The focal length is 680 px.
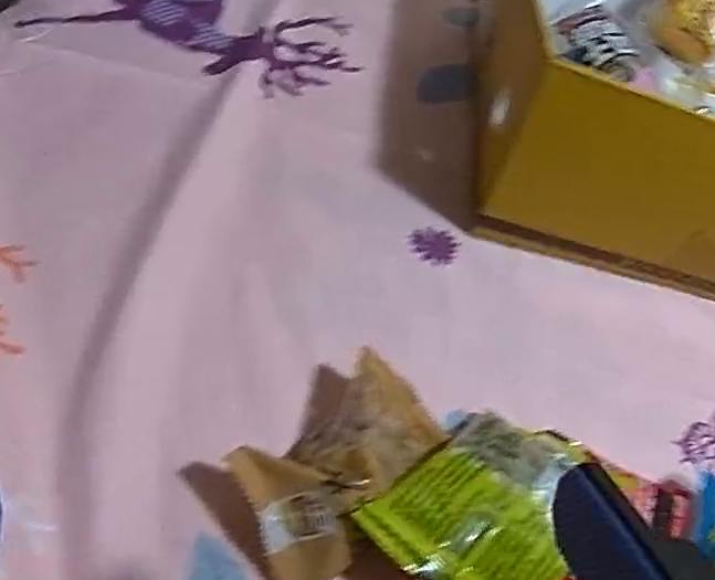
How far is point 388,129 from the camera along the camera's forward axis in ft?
1.35

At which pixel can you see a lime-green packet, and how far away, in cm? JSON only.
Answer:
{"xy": [469, 526], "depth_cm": 23.9}

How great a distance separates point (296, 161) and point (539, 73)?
0.15 m

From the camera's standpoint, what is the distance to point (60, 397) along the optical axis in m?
0.27

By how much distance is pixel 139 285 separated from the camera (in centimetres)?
30.9

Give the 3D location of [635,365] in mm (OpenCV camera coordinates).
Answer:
(152, 41, 348)

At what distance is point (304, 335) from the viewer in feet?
1.04

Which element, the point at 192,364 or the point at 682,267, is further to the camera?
the point at 682,267

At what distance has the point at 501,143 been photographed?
34.0 centimetres

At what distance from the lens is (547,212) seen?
34.9 cm

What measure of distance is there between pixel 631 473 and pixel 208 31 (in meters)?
0.38

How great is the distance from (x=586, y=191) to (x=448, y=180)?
9.1 cm

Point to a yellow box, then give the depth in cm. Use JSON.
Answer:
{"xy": [695, 189], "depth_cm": 31.5}

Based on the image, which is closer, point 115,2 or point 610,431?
point 610,431

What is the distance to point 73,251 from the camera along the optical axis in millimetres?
316

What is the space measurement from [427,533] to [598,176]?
192 mm

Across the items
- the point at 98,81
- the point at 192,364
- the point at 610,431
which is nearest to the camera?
the point at 192,364

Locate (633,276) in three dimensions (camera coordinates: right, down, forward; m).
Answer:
(0.163, -0.007, 0.378)

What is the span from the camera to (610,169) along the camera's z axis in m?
0.32
